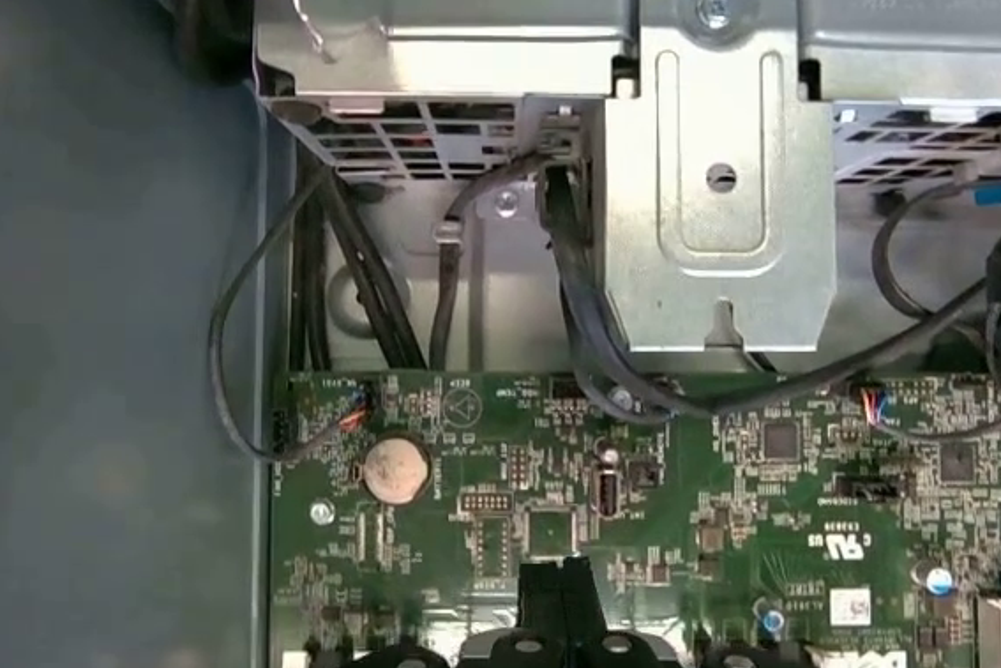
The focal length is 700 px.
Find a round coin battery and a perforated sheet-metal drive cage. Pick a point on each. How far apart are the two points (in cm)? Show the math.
Round coin battery: at (392, 469), depth ~ 21.6 cm
Perforated sheet-metal drive cage: at (715, 205), depth ~ 14.4 cm
Difference in the image plane ~ 10.6 cm
Depth difference = 21.6 - 14.4 = 7.2 cm
Distance = sqrt(difference in the image plane**2 + depth difference**2) = sqrt(10.6**2 + 7.2**2) = 12.8 cm
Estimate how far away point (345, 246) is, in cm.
23.2
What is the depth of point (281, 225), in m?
0.201
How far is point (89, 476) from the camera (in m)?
0.126
